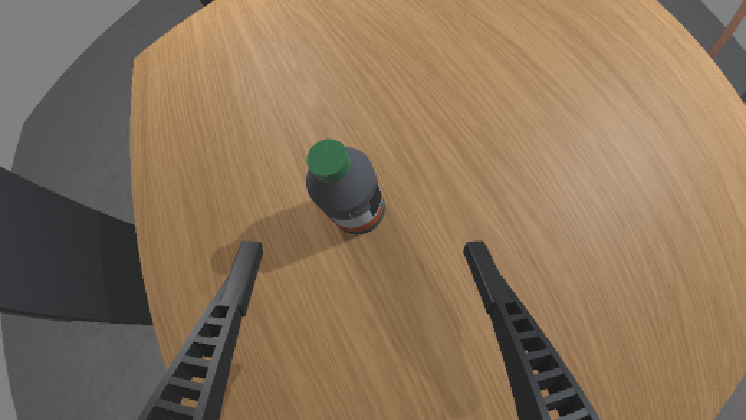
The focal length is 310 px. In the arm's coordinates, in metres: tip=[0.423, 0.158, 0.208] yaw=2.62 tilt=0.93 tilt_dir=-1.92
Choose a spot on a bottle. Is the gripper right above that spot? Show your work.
Bottle: at (344, 186)
Spot straight below the gripper: (393, 279)
Error right in the picture ≈ -0.027 m
Error up in the picture ≈ 0.062 m
Picture right, in the arm's axes = (cos(yaw), sin(yaw)) = (cos(2.62), sin(2.62)) = (-0.867, 0.498)
Picture up, in the arm's axes = (-sin(yaw), cos(yaw)) = (-0.498, -0.867)
Move = error right · picture right + error up · picture up = -0.027 · (-0.867, 0.498) + 0.062 · (-0.498, -0.867) = (-0.007, -0.067) m
Target = tip + move = (0.423, 0.158) + (-0.007, -0.067) = (0.416, 0.091) m
Length of the move = √((-0.007)² + (-0.067)²) = 0.067 m
Lined up (within 0.02 m)? 0.067 ≥ 0.02, so no
